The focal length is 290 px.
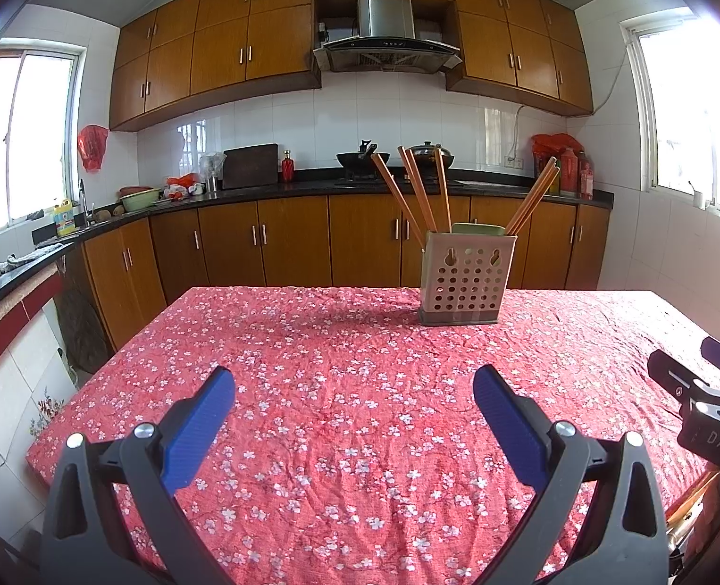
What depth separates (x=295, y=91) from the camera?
1.636m

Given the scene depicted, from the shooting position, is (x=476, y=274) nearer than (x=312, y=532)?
No

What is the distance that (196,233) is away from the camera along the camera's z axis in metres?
1.461

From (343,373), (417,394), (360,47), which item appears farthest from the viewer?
(360,47)

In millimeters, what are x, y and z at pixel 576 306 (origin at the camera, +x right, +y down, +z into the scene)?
(437, 29, 467)

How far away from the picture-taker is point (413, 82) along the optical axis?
1.614 m

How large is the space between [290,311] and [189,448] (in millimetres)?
408

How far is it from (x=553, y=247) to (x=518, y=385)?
64.80 inches

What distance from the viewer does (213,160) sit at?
5.616 ft

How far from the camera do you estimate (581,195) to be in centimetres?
148.4

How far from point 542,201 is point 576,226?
0.343 metres

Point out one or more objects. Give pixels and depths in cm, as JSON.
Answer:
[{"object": "red floral cloth", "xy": [309, 358], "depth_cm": 35.6}, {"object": "beige perforated utensil holder", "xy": [464, 278], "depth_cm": 39.6}, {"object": "black kitchen counter", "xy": [262, 193], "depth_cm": 140.7}]

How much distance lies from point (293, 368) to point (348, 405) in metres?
0.091

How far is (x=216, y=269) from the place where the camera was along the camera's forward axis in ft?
5.095

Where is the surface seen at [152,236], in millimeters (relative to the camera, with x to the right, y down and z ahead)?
(-1302, -348, 1455)

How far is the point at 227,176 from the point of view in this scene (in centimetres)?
178.2

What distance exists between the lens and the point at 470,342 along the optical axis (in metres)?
0.380
